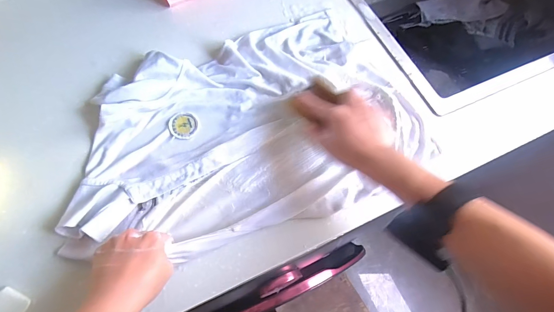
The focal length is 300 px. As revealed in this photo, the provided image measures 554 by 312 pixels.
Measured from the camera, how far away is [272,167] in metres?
0.41

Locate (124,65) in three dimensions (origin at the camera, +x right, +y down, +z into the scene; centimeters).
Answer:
(-24.1, -14.3, 46.5)

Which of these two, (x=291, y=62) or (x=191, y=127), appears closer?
(x=191, y=127)

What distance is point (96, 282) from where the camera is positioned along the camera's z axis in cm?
28.6

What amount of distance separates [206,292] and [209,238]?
64 mm

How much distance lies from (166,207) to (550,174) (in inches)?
60.28

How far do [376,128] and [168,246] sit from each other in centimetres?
27.7

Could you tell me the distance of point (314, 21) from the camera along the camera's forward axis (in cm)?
52.4

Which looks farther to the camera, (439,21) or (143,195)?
(439,21)

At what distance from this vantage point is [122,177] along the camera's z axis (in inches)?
15.24

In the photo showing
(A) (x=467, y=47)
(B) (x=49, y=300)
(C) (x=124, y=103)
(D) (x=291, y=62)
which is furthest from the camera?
(A) (x=467, y=47)

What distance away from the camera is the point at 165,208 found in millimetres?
377

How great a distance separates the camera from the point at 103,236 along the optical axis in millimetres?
344

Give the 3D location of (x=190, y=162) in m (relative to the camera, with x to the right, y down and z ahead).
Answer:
(-0.116, 0.008, 0.396)

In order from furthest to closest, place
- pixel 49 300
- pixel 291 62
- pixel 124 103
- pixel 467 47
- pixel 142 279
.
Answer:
pixel 467 47, pixel 291 62, pixel 124 103, pixel 49 300, pixel 142 279

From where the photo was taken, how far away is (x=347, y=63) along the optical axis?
48.6cm

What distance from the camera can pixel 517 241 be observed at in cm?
24.3

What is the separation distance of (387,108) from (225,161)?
0.843 feet

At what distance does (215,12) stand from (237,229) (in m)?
0.38

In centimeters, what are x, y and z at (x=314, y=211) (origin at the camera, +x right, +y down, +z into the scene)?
(4.9, 7.3, 39.9)

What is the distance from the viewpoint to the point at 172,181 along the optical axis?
0.39 meters

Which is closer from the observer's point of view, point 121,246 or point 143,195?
point 121,246

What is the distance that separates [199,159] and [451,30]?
2.135 feet
